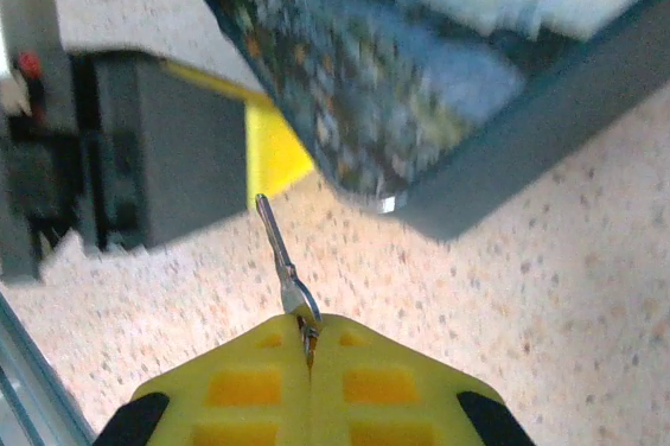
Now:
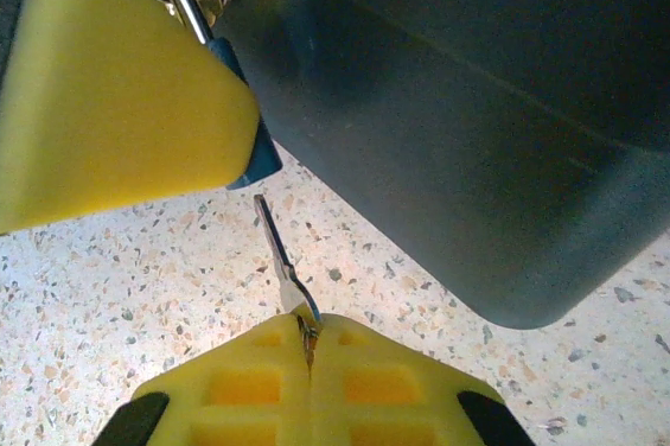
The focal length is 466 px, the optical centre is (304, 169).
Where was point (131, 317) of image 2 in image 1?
[254, 265]
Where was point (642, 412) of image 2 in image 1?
[575, 246]
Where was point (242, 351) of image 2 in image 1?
on the gripper
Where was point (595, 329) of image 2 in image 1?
[543, 202]
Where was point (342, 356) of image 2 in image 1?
on the gripper
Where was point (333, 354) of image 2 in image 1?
on the gripper
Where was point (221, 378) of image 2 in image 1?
on the gripper
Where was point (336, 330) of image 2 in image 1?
on the gripper
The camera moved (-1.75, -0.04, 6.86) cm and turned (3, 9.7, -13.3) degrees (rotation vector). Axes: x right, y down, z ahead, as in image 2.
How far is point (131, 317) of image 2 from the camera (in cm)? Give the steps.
Same point in image 1: (254, 265)
Lens distortion: small
Corrected for the turn = (254, 265) rotated by (-3, -9.7, 13.3) degrees = (146, 270)
Shift in y = 270 - 317 = -47 px
Pixels from centre = 270 - 169 = 101 px
Depth = (focal length * move down - pixels from centre * move ahead) / shift = (466 * (-0.04) - 101 * 6.86) / (-47) = (-18.64 - 692.86) / (-47) = -711.5 / (-47) = 15.1 cm
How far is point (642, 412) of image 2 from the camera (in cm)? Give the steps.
Same point in image 1: (575, 246)
Lens distortion: small
Corrected for the turn = (575, 246) rotated by (-3, -9.7, 13.3) degrees = (456, 313)
Shift in x = 456 - 642 = -186 px
Pixels from centre = 456 - 304 = 152 px
Depth = (focal length * move right - pixels from centre * move ahead) / shift = (466 * (-1.75) - 152 * 6.86) / (-186) = (-815.5 - 1042.72) / (-186) = -1858.22 / (-186) = 10.0 cm
